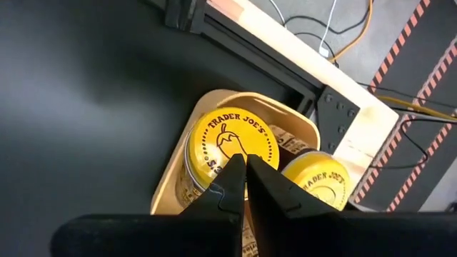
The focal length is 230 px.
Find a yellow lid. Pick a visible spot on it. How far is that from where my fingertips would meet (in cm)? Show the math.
Where the fingertips would meet: pixel (249, 166), depth: about 10.9 cm
Yellow lid: pixel (230, 132), depth: about 12.5 cm
Ahead = object depth - fingertip depth = 12.5 - 10.9 = 1.6 cm
Right of the fingertips: about -0.8 cm
Down from the fingertips: about -1.6 cm
Total distance = sqrt(ahead^2 + right^2 + down^2) = sqrt(1.6^2 + (-0.8)^2 + (-1.6)^2) = 2.4 cm
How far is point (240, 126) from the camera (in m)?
0.128
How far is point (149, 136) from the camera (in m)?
0.200
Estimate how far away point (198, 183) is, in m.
0.118
